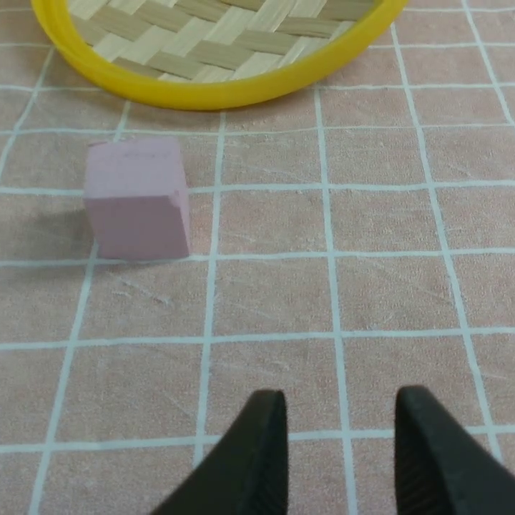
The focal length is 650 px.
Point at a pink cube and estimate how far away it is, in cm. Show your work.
Position in the image: (136, 188)
Opposite edges: (132, 140), (140, 260)
Size in the image = sqrt((140 - 132)^2 + (260 - 140)^2) = 120 px
Real size: about 4.7 cm
Distance = focal length * real size / size in the image = 650 * 4.7 / 120 = 25.5 cm
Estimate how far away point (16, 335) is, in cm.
23.8
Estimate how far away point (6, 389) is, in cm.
22.4
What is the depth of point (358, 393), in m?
0.225
